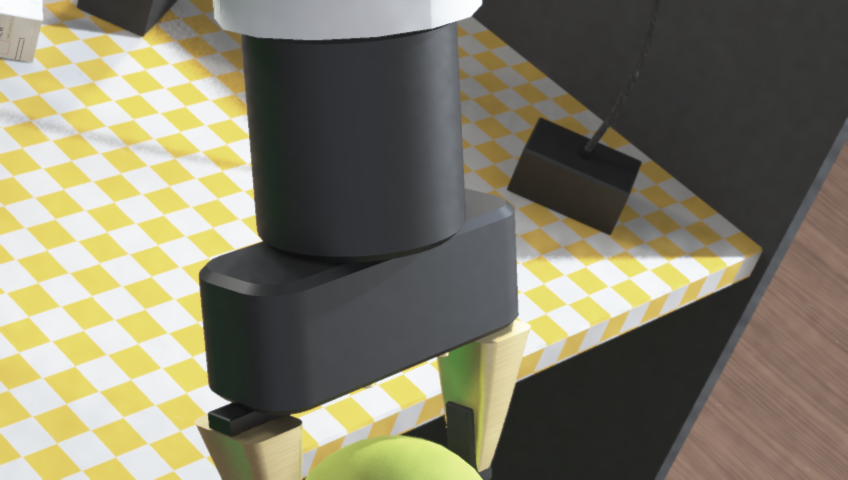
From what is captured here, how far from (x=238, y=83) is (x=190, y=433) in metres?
0.392

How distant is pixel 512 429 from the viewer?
68.84 inches

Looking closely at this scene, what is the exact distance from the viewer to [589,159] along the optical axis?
4.769 feet

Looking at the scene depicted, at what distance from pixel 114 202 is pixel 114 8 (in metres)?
0.223

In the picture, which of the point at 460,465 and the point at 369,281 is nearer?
the point at 369,281

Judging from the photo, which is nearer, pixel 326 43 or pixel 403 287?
pixel 326 43

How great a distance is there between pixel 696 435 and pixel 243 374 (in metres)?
2.203

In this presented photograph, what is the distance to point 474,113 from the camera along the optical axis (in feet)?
5.038

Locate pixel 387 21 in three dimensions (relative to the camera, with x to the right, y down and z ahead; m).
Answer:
(-0.011, -0.064, 0.567)

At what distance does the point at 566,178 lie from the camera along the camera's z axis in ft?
4.726

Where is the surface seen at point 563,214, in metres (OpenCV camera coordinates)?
(0.105, -0.019, 1.457)

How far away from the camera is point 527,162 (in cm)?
144.3

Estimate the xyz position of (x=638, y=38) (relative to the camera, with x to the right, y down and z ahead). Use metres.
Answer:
(0.171, -0.161, 1.544)

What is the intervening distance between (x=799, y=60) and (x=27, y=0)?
0.569 m

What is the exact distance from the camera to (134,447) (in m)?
1.123

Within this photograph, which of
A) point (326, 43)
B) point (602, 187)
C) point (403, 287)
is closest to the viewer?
point (326, 43)

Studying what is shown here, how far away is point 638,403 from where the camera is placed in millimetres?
1638

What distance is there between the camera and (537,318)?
134.6 cm

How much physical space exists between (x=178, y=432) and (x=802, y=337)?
2014 mm

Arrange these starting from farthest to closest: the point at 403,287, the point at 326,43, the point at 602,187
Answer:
the point at 602,187, the point at 403,287, the point at 326,43

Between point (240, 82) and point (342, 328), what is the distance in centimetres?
88.6

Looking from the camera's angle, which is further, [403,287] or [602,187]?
[602,187]

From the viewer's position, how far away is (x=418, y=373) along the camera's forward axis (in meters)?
1.258
